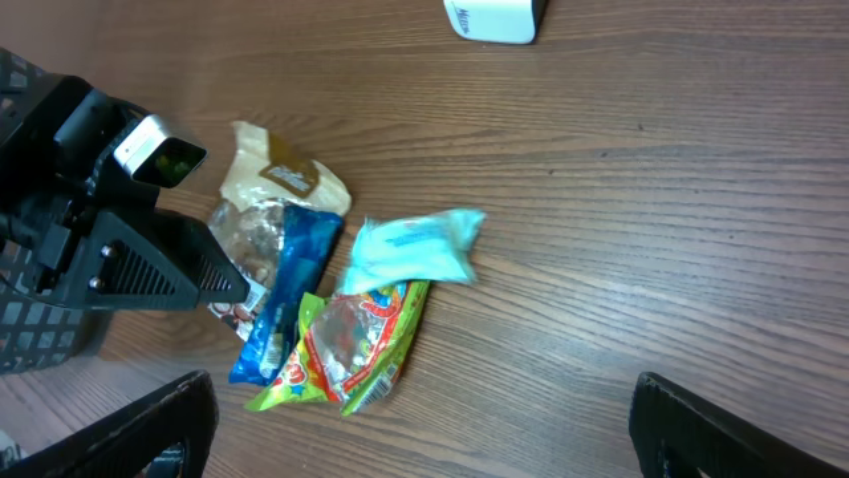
In a y-up frame laid over the photo, is the y component of the offset vector from the blue packet located at (311, 226) toward the white barcode scanner positive or negative?
Answer: positive
Suppose a coordinate system puts the blue packet located at (311, 226) at a lower x than the white barcode scanner. Toward which image side, right or left, does x increase?
Answer: right
If the blue packet located at (311, 226) slid steadily leftward across the picture while the white barcode scanner stayed put, would their side-to-side gap shrink at first?
Answer: no
